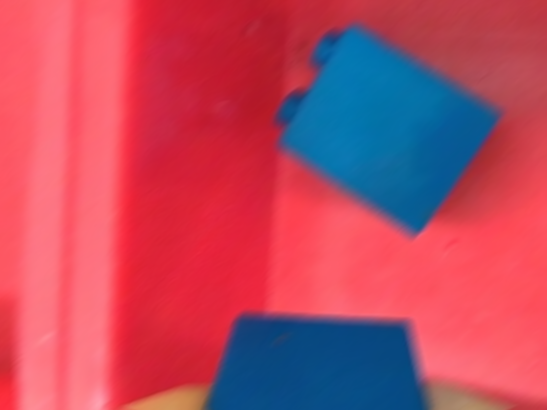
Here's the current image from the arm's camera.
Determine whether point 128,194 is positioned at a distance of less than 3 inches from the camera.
no
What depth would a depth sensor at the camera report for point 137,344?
4.5 inches
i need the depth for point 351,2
6.2 inches
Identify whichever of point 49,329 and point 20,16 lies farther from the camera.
point 20,16
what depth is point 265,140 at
6.3 inches
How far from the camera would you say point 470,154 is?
5.0 inches
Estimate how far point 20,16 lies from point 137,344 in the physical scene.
5.1 inches
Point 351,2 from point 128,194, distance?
3.4 inches
